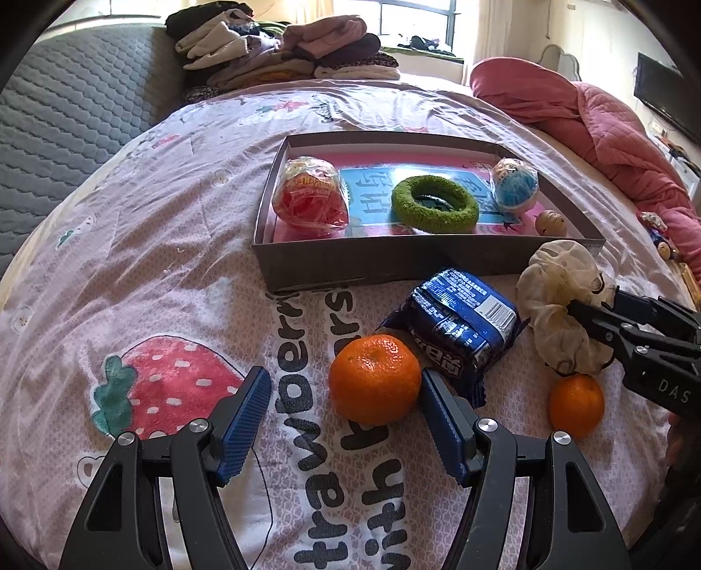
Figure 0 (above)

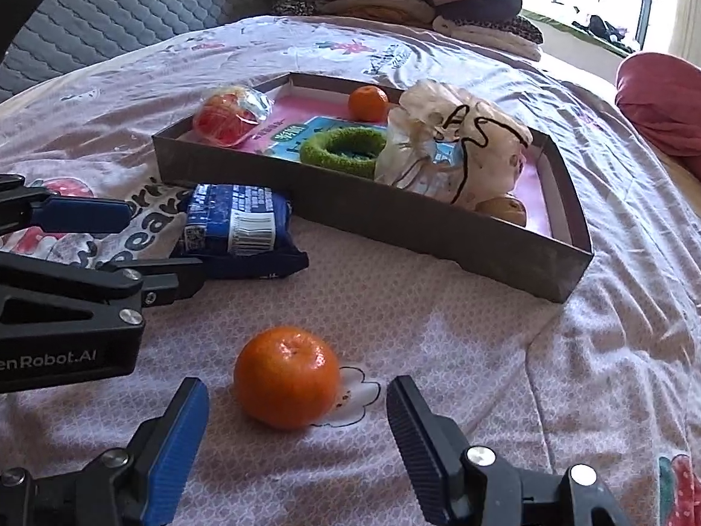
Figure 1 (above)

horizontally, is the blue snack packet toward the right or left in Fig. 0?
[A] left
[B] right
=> B
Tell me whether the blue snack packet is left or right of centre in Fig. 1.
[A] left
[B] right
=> A
